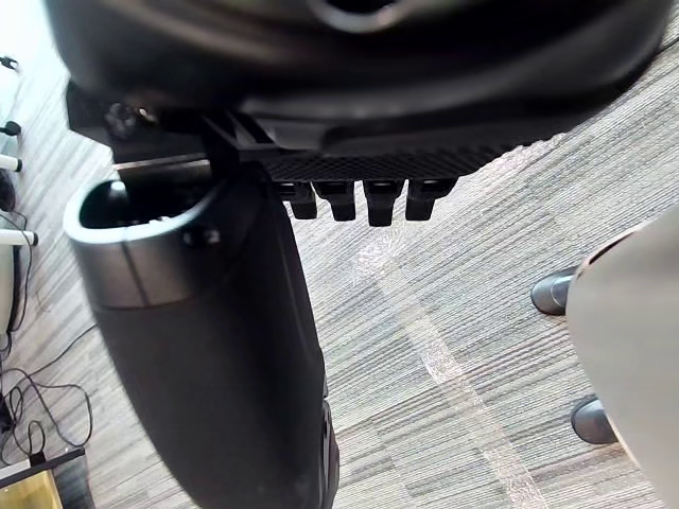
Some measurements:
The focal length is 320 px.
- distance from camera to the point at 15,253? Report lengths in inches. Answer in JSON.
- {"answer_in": 50.6}
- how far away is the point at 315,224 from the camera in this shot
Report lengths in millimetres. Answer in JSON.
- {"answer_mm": 701}
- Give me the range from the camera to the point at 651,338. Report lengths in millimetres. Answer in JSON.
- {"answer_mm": 174}
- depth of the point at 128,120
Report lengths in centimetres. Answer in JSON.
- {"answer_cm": 4.5}
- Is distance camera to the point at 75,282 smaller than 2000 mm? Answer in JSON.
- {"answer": true}
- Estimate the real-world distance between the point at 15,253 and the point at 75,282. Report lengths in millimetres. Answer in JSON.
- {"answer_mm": 450}
